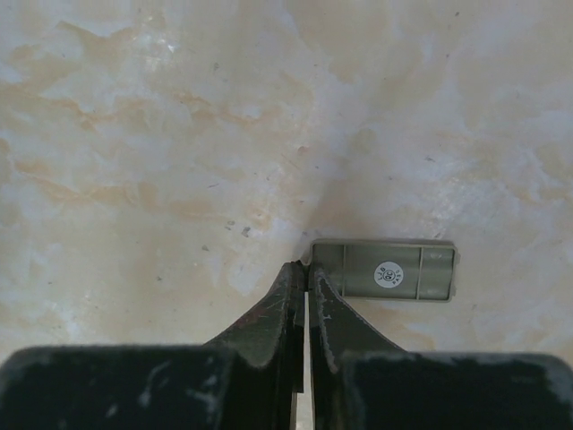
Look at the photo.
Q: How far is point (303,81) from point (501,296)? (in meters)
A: roughly 0.111 m
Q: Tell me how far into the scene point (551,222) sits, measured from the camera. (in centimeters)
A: roughly 13.3 cm
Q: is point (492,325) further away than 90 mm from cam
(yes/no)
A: yes
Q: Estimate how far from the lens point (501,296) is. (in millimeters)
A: roughly 144 mm
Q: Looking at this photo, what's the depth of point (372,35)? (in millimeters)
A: roughly 127 mm
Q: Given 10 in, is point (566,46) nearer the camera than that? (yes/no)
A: yes
